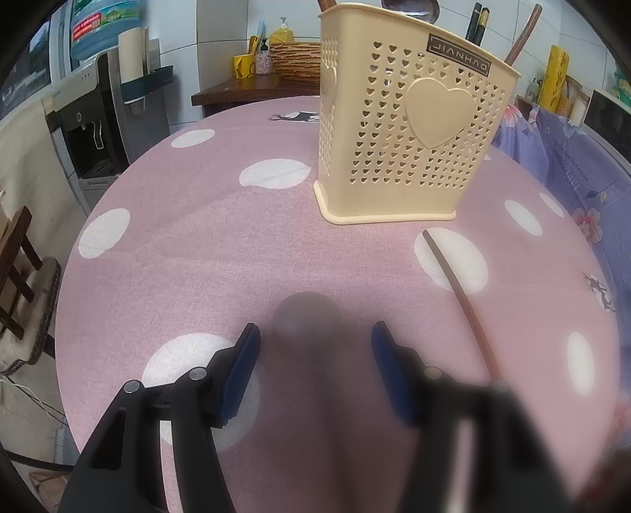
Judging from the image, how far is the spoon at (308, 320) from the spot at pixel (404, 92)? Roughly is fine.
approximately 14 cm
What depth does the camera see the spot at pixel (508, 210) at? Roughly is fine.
approximately 23 cm
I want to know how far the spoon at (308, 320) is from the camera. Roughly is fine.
approximately 13 cm
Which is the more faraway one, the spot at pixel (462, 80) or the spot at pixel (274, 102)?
the spot at pixel (274, 102)
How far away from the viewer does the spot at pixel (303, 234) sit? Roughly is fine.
approximately 18 cm
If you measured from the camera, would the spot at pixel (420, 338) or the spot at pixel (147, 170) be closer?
the spot at pixel (420, 338)
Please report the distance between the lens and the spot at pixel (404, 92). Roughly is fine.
approximately 10 cm
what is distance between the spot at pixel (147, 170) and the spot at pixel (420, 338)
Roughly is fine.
approximately 34 cm
